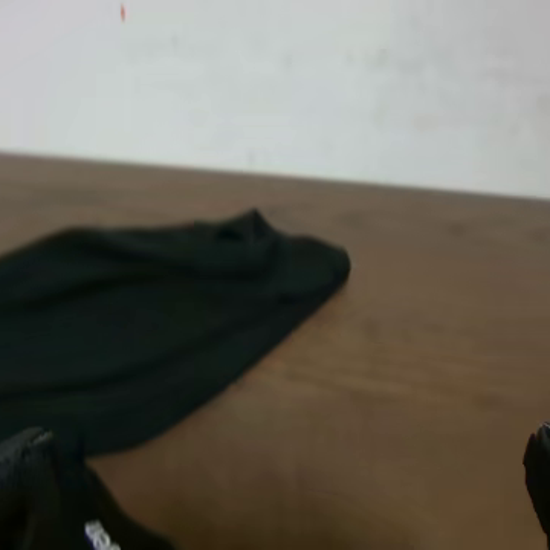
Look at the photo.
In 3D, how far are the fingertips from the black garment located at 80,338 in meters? 0.272 m.
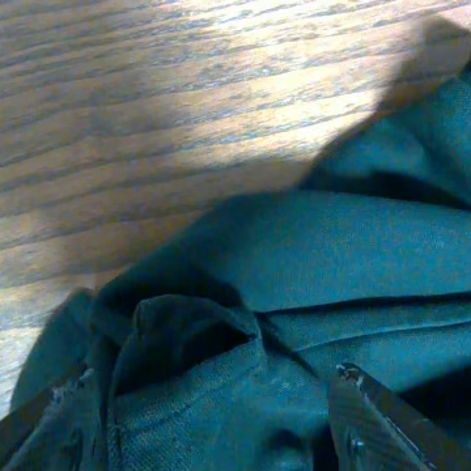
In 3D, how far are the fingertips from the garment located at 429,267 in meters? 0.102 m.
